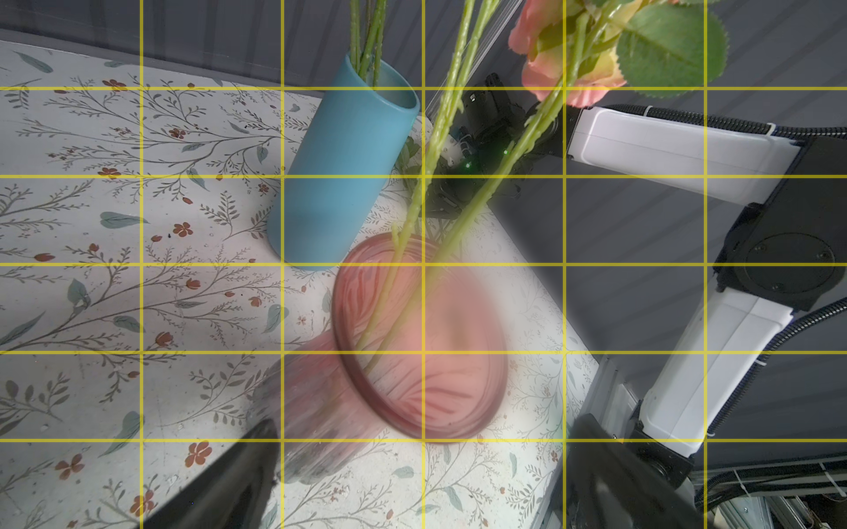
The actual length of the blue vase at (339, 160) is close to 221 millimeters.
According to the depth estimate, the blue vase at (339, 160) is 258 millimeters from the camera.
